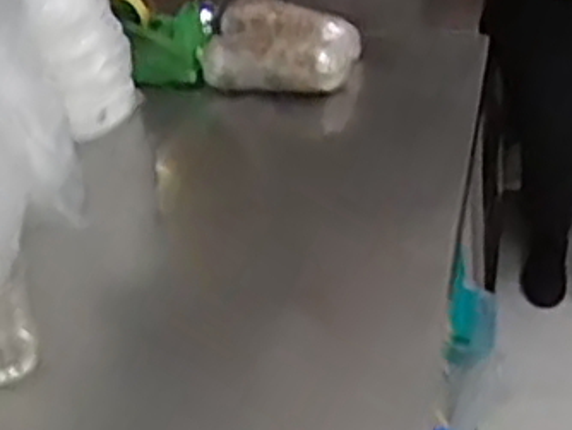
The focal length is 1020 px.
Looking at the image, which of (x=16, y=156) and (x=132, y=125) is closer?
(x=16, y=156)

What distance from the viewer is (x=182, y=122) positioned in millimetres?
1329

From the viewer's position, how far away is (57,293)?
1.336 metres

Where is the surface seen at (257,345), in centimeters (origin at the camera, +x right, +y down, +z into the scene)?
(-3.7, 17.4, 137.8)

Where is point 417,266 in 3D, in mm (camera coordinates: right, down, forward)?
(168, 66, 1312)

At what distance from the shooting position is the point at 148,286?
1.338m

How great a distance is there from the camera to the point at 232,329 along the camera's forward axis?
1366mm

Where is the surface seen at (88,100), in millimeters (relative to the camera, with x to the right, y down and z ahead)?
(-232, -135, 1220)

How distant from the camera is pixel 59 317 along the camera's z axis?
1.349 metres

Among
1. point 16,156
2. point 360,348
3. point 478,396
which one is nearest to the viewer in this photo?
point 16,156

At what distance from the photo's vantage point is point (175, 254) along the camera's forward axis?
1.329 metres

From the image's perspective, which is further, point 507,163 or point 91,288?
point 507,163

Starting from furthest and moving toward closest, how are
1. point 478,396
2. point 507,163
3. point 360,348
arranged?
point 507,163, point 478,396, point 360,348

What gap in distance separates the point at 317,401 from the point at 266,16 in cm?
52.5

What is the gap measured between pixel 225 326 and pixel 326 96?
33.3 centimetres

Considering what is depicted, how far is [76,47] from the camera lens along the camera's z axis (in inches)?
45.98

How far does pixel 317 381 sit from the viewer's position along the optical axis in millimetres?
1398

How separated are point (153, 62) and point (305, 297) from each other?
0.363 m

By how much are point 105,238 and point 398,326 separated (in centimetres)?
39.7

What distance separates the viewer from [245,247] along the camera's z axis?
4.408 feet

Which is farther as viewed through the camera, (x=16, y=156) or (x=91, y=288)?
(x=91, y=288)

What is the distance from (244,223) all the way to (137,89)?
0.218 m
